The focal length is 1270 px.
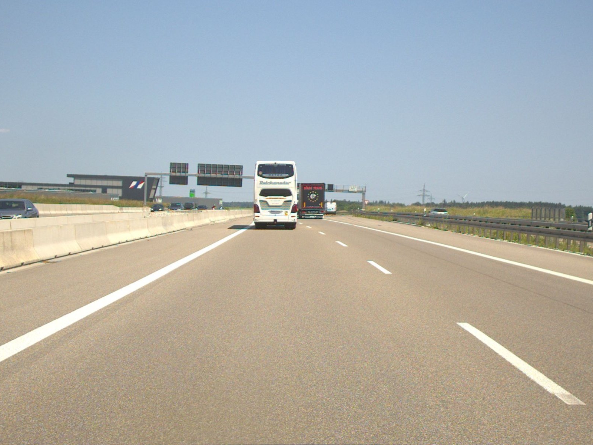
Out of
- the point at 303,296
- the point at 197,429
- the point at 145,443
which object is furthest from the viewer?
the point at 303,296

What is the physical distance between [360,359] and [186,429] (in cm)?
403

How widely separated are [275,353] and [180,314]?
178 inches

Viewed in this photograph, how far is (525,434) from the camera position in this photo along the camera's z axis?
8.34m

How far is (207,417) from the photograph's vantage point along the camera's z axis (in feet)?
29.3

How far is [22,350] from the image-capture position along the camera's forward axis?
12.7 m

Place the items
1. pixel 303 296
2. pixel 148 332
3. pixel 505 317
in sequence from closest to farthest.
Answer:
pixel 148 332, pixel 505 317, pixel 303 296

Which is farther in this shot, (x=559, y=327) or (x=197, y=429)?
(x=559, y=327)

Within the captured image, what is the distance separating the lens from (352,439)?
8174 mm

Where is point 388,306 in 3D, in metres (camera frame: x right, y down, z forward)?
(1.35, 1.22, 18.64)

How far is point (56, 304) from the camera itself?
18.2 meters

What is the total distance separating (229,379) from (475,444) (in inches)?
128

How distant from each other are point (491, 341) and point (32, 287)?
9990 millimetres

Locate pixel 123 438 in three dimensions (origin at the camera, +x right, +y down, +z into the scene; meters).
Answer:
(-1.11, 1.37, 8.16)

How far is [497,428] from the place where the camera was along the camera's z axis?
859 cm

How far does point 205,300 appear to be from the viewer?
19.4 metres

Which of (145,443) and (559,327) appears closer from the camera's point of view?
(145,443)

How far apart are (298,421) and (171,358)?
3781 millimetres

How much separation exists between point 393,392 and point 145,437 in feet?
8.74

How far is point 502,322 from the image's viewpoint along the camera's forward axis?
1644 cm

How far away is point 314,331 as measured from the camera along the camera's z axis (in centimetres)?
1491

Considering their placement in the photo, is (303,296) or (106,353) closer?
(106,353)

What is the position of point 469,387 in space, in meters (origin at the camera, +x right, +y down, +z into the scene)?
(1.43, 1.35, 10.49)
